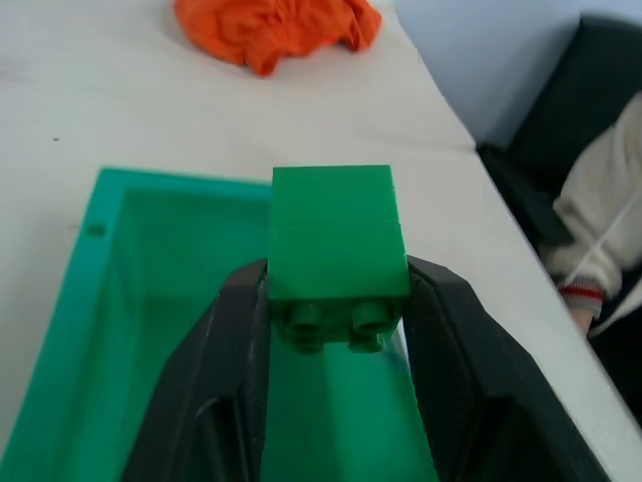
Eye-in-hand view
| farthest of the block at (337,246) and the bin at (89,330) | The bin |
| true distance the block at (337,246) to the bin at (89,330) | 91 millimetres |
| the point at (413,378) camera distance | 86 millimetres |
